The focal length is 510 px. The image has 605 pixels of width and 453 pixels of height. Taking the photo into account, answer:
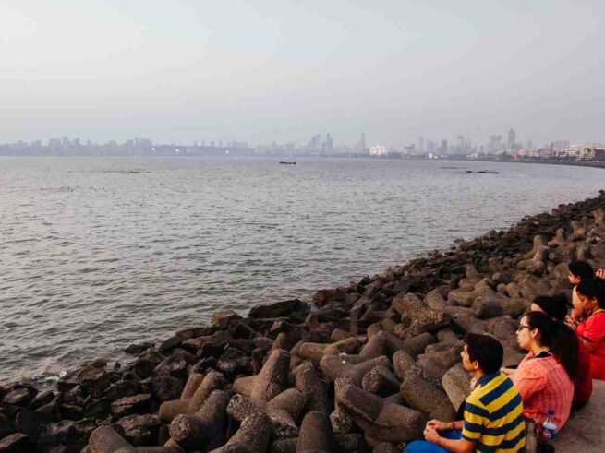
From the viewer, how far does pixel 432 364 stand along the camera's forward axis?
21.5ft

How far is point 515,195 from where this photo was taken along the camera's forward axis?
54444 millimetres

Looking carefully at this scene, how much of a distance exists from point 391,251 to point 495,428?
18.1 metres

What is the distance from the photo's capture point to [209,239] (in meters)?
23.3

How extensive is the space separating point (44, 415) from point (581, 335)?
7104 millimetres

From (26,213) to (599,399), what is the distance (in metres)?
35.1

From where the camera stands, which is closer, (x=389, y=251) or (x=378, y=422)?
(x=378, y=422)

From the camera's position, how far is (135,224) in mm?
28028

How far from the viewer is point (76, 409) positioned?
24.5ft

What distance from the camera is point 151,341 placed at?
1096cm

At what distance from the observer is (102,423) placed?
7.01m

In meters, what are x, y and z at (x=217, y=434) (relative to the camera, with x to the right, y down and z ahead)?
(-0.95, 2.30, 5.57)

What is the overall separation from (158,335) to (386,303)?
216 inches

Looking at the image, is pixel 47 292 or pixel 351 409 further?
pixel 47 292

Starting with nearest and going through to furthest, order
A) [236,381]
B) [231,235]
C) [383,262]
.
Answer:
[236,381], [383,262], [231,235]

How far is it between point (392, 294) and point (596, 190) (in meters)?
58.3

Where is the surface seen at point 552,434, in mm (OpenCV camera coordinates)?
(2285, 1911, 4885)

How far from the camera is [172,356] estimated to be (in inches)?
357

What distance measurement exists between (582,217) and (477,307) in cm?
2417

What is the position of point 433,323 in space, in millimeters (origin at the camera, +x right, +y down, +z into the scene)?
(2240, 1674, 8990)

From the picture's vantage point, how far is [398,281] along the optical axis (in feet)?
48.2

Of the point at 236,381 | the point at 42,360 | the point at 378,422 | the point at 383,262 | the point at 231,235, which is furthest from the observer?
the point at 231,235

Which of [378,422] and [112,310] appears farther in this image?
[112,310]
